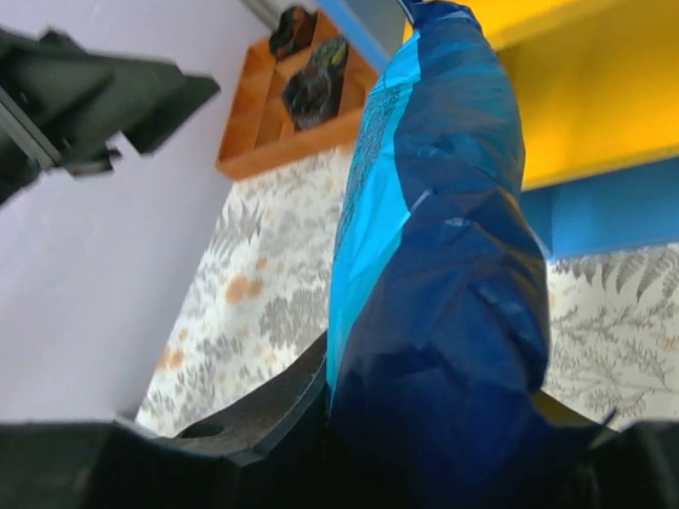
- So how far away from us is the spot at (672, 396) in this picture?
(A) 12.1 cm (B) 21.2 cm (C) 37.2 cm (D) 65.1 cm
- C
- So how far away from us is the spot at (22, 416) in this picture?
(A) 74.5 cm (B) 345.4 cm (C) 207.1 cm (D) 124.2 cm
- A
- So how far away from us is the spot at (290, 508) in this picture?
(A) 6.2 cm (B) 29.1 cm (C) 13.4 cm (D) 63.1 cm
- A
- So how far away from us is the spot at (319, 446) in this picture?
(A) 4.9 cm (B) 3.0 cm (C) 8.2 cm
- C
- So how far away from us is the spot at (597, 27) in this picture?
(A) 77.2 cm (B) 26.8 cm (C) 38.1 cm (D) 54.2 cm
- C
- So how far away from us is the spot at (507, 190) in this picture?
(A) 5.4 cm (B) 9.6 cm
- B
